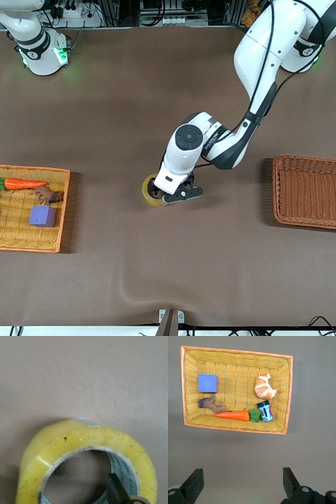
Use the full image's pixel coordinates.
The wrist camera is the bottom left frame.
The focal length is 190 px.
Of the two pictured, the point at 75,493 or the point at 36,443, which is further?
the point at 75,493

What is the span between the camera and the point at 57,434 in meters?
0.127

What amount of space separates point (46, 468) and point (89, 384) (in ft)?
0.289

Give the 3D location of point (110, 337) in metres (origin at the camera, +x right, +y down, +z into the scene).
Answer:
(0.024, -0.077, 0.174)

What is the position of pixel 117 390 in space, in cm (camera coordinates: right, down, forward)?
(3.2, -2.8, 18.2)

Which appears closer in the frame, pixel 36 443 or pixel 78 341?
pixel 36 443

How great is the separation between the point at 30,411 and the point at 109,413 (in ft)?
0.244

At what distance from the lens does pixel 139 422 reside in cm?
19.2

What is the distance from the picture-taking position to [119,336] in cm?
17.6

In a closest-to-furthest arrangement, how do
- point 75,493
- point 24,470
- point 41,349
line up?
point 24,470 < point 41,349 < point 75,493

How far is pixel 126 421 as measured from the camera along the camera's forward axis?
0.188 meters

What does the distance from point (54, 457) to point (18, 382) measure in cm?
7.6

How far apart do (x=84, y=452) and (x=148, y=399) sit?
8.3cm

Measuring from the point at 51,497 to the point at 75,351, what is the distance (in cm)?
13.6

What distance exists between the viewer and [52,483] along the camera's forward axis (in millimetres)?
172

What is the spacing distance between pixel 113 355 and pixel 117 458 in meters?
0.095

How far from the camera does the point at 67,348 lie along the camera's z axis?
0.163 m

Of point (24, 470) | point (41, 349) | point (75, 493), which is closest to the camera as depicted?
point (24, 470)

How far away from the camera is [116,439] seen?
0.425 feet

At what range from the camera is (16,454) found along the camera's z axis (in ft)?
0.533

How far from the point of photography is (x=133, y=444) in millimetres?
134

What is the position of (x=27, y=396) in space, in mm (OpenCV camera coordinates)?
(-49, -20, 159)

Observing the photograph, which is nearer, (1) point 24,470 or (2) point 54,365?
(1) point 24,470
